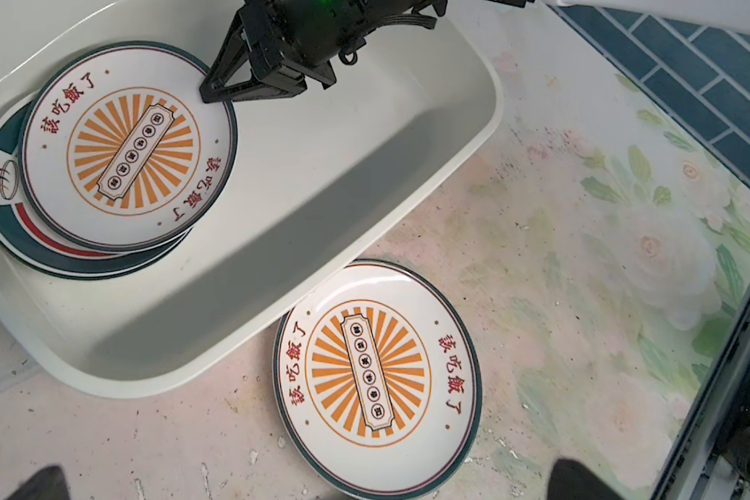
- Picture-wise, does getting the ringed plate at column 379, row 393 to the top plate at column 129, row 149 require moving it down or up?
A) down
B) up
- B
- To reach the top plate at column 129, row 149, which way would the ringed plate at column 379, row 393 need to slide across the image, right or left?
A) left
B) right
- A
